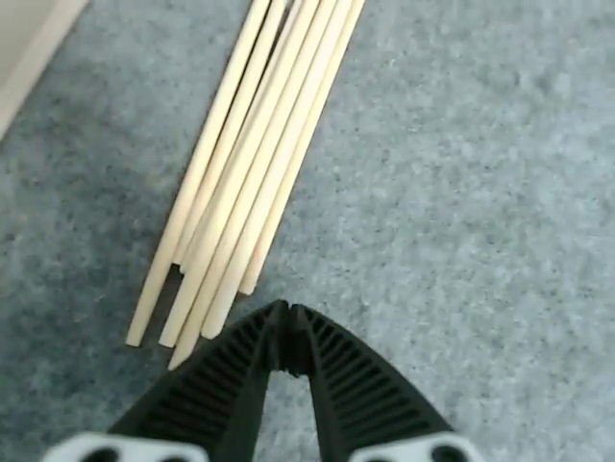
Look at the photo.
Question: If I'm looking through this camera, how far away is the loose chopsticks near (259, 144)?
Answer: 15.4cm

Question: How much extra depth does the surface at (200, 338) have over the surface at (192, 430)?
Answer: 5.9cm

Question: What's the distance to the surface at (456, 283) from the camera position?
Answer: 15.0cm

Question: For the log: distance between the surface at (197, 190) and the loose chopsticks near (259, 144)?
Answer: 2.7cm

